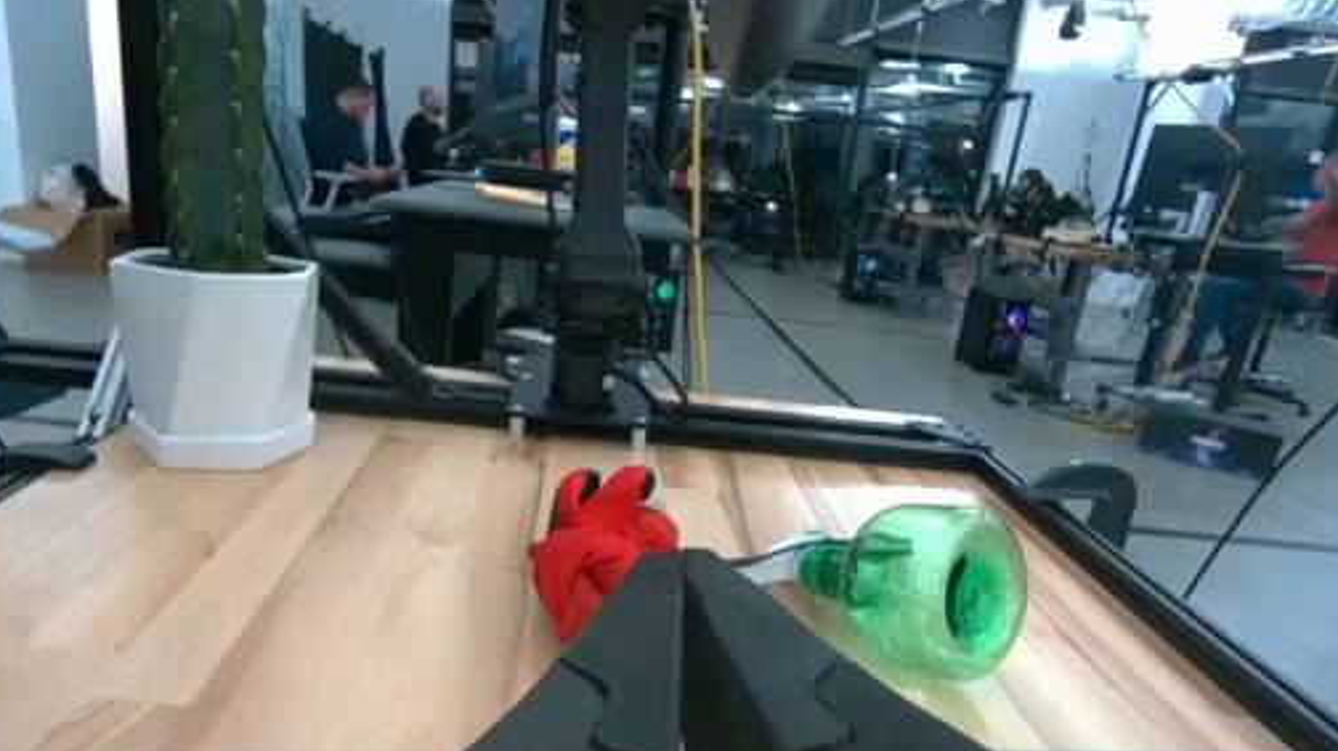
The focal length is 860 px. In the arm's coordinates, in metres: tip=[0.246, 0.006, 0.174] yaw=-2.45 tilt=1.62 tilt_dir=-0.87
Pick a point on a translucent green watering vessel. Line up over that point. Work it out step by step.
Translucent green watering vessel: pixel (935, 585)
Going straight down, the gripper lands: below the picture
Offset right in the picture ≈ 0.170 m
Offset up in the picture ≈ 0.277 m
Picture right, in the arm's axes = (cos(yaw), sin(yaw)) = (cos(-2.45), sin(-2.45)) = (-0.770, -0.638)
Picture up, in the arm's axes = (-sin(yaw), cos(yaw)) = (0.638, -0.770)
Move = offset right × picture right + offset up × picture up = 0.170 × (-0.770, -0.638) + 0.277 × (0.638, -0.770) = (0.046, -0.322) m
Target = tip + move = (0.246, 0.006) + (0.046, -0.322) = (0.292, -0.316) m
Length of the move = √(0.046² + (-0.322)²) = 0.325 m
Already lined up (within 0.02 m)? 0.325 ≥ 0.02, so no
